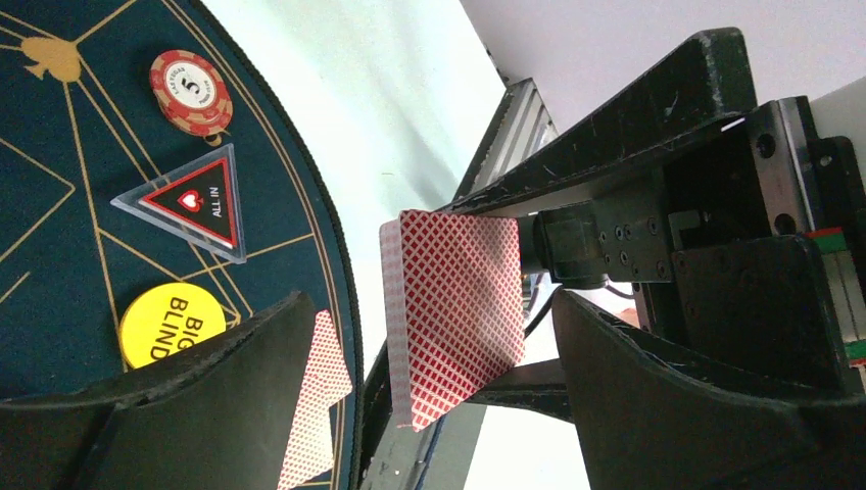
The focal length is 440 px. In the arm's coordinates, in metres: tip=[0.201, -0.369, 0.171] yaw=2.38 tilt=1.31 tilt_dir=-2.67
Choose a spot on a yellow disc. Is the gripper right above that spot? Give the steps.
Yellow disc: pixel (169, 323)
Where the gripper would land: (428, 298)
Offset right in the picture: about -0.024 m
Offset up in the picture: about -0.001 m
Picture right, in the arm's axes = (cos(yaw), sin(yaw)) = (cos(2.38), sin(2.38)) = (-0.724, 0.690)
Picture up, in the arm's axes = (-sin(yaw), cos(yaw)) = (-0.690, -0.724)
Move = offset right * picture right + offset up * picture up = -0.024 * (-0.724, 0.690) + (-0.001) * (-0.690, -0.724) = (0.018, -0.016) m
New position = tip + move = (0.201, -0.369) + (0.018, -0.016) = (0.219, -0.385) m
Length of the move = sqrt(0.018^2 + (-0.016)^2) = 0.024 m
Lined up (within 0.02 m)? 0.024 >= 0.02, so no
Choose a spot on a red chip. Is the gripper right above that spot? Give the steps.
Red chip: pixel (192, 92)
Where the gripper would land: (428, 298)
Offset right in the picture: about -0.034 m
Offset up in the picture: about 0.128 m
Picture right, in the arm's axes = (cos(yaw), sin(yaw)) = (cos(2.38), sin(2.38)) = (-0.724, 0.690)
Picture up, in the arm's axes = (-sin(yaw), cos(yaw)) = (-0.690, -0.724)
Move = offset right * picture right + offset up * picture up = -0.034 * (-0.724, 0.690) + 0.128 * (-0.690, -0.724) = (-0.064, -0.116) m
New position = tip + move = (0.201, -0.369) + (-0.064, -0.116) = (0.137, -0.485) m
Length of the move = sqrt((-0.064)^2 + (-0.116)^2) = 0.132 m
Lined up (within 0.02 m)? 0.132 >= 0.02, so no
